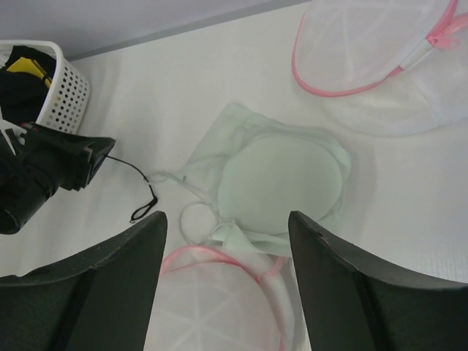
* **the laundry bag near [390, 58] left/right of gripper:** right
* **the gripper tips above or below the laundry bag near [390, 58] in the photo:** below
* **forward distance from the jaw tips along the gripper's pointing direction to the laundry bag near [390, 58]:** 0.147 m
